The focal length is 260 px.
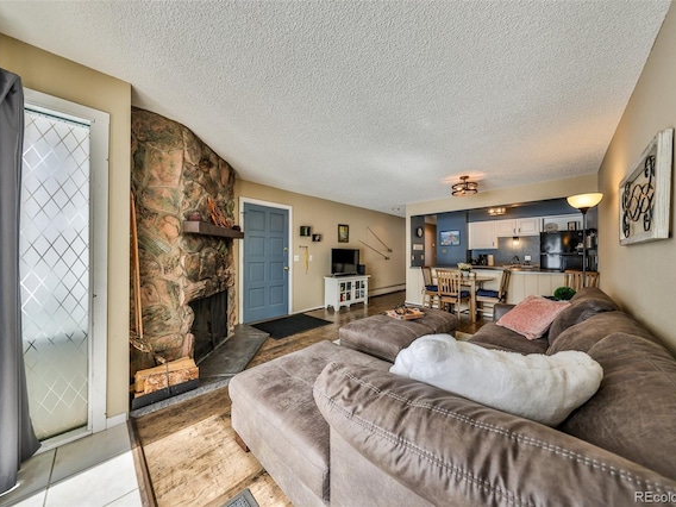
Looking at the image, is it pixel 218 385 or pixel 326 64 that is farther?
pixel 218 385

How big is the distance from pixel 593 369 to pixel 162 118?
315 centimetres

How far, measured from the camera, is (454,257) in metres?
6.00

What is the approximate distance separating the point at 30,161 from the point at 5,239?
598 mm

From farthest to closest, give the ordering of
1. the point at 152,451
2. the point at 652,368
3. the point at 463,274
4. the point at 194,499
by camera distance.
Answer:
the point at 463,274 > the point at 152,451 > the point at 194,499 > the point at 652,368

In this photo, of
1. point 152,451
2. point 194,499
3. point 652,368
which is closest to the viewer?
point 652,368

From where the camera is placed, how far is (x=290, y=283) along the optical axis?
15.5ft

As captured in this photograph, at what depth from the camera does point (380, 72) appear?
5.35 feet

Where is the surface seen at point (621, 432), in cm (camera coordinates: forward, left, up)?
(64, -68, -43)

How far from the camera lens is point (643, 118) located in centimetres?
160

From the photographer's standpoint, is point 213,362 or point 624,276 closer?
point 624,276

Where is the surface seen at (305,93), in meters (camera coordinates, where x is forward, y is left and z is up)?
(1.85, 0.24, 1.16)

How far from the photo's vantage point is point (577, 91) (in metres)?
1.82

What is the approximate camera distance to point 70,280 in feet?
5.19

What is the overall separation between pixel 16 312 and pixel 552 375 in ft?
7.60

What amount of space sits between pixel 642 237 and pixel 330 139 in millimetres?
2351

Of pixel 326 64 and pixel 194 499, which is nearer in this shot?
pixel 194 499

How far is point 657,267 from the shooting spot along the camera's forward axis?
1356 mm

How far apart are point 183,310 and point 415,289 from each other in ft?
14.8

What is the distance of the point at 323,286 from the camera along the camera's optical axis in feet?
17.5

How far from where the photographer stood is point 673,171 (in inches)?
45.8

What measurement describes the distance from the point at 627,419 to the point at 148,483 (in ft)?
6.41

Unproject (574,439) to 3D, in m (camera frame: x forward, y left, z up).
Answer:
(0.55, -0.49, -0.38)
